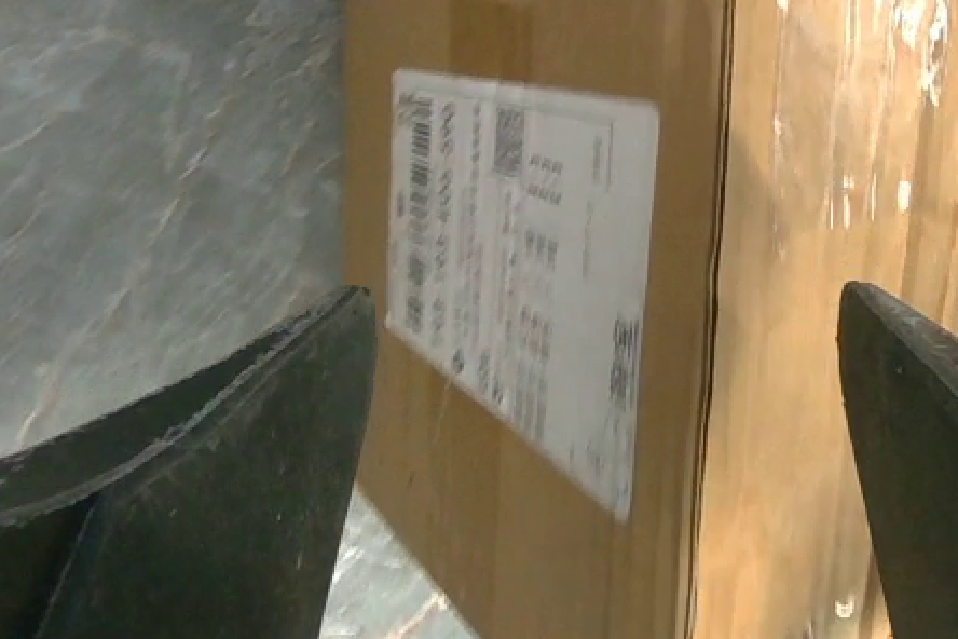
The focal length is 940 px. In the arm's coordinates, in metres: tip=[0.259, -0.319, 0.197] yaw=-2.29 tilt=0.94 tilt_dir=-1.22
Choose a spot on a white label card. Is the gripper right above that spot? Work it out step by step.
White label card: pixel (521, 158)
Going straight down, the gripper lands at: (290, 196)
Offset right in the picture ≈ 0.014 m
Offset up in the picture ≈ 0.019 m
Picture right, in the arm's axes = (cos(yaw), sin(yaw)) = (cos(-2.29), sin(-2.29)) = (-0.659, -0.752)
Picture up, in the arm's axes = (-sin(yaw), cos(yaw)) = (0.752, -0.659)
Move = offset right * picture right + offset up * picture up = 0.014 * (-0.659, -0.752) + 0.019 * (0.752, -0.659) = (0.005, -0.023) m
Goal = tip + move = (0.259, -0.319) + (0.005, -0.023) = (0.264, -0.342) m
Length of the move = sqrt(0.005^2 + (-0.023)^2) = 0.024 m
Lined up (within 0.02 m)? 0.024 >= 0.02, so no
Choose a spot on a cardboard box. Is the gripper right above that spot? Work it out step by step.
Cardboard box: pixel (665, 100)
Going straight down, the gripper lands at: (290, 196)
Offset right in the picture ≈ 0.015 m
Offset up in the picture ≈ 0.032 m
Picture right, in the arm's axes = (cos(yaw), sin(yaw)) = (cos(-2.29), sin(-2.29)) = (-0.659, -0.752)
Picture up, in the arm's axes = (-sin(yaw), cos(yaw)) = (0.752, -0.659)
Move = offset right * picture right + offset up * picture up = 0.015 * (-0.659, -0.752) + 0.032 * (0.752, -0.659) = (0.014, -0.032) m
Goal = tip + move = (0.259, -0.319) + (0.014, -0.032) = (0.273, -0.351) m
Length of the move = sqrt(0.014^2 + (-0.032)^2) = 0.035 m
Lined up (within 0.02 m)? 0.035 >= 0.02, so no
